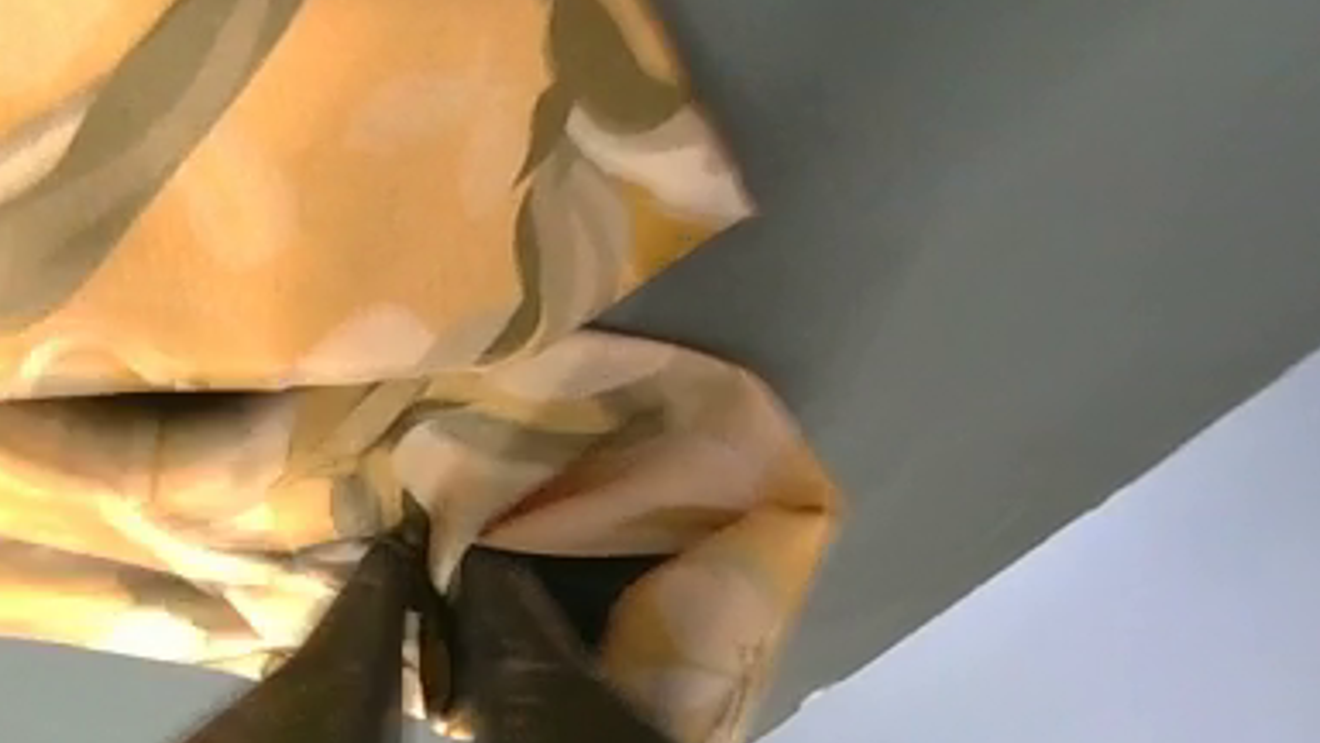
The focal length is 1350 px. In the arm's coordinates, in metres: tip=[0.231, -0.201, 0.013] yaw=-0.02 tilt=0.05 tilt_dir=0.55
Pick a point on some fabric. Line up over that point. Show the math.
Fabric: at (46, 283)
Going straight down, the gripper lands at: (436, 553)
Error right in the picture ≈ -0.028 m
Error up in the picture ≈ 0.056 m
Picture right, in the arm's axes = (cos(yaw), sin(yaw)) = (cos(-0.02), sin(-0.02)) = (1.000, -0.020)
Picture up, in the arm's axes = (-sin(yaw), cos(yaw)) = (0.020, 1.000)
Move = error right × picture right + error up × picture up = -0.028 × (1.000, -0.020) + 0.056 × (0.020, 1.000) = (-0.027, 0.057) m
Target = tip + move = (0.231, -0.201) + (-0.027, 0.057) = (0.204, -0.144) m
Distance to move = √((-0.027)² + 0.057²) = 0.063 m
Lined up before moving (within 0.02 m)? 0.063 ≥ 0.02, so no
